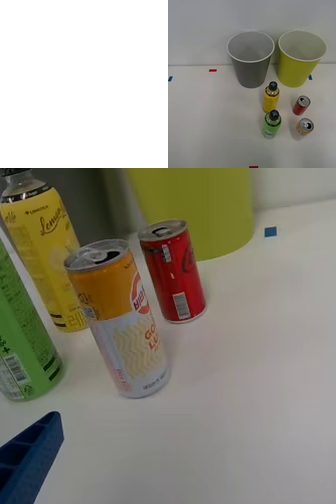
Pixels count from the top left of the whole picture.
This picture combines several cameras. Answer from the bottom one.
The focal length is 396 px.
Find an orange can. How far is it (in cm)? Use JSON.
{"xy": [125, 317], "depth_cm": 31.1}
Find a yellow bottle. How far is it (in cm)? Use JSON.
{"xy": [40, 248], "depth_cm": 41.8}
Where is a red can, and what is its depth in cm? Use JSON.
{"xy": [174, 273], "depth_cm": 41.0}
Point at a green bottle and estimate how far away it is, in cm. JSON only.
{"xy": [2, 313], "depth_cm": 33.7}
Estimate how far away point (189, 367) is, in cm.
37.6
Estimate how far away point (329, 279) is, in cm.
45.9
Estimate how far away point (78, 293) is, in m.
0.301
